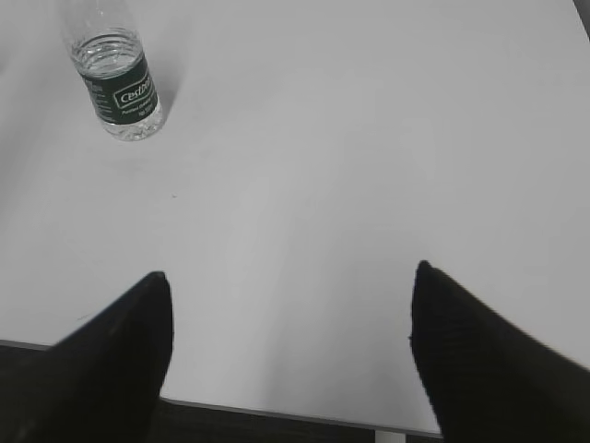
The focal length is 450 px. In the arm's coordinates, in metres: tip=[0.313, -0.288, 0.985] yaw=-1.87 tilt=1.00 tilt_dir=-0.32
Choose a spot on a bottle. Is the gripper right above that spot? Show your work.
Bottle: pixel (118, 77)
Going straight down, the gripper lands at: (281, 418)
Error right in the picture ≈ -0.132 m
Error up in the picture ≈ 0.244 m
Picture right, in the arm's axes = (cos(yaw), sin(yaw)) = (cos(-1.87), sin(-1.87)) = (-0.295, -0.956)
Picture up, in the arm's axes = (-sin(yaw), cos(yaw)) = (0.956, -0.295)
Move = error right * picture right + error up * picture up = -0.132 * (-0.295, -0.956) + 0.244 * (0.956, -0.295) = (0.272, 0.054) m
Goal = tip + move = (0.313, -0.288) + (0.272, 0.054) = (0.585, -0.234) m
Length of the move = sqrt(0.272^2 + 0.054^2) = 0.277 m
Lined up (within 0.02 m)? 0.277 >= 0.02, so no
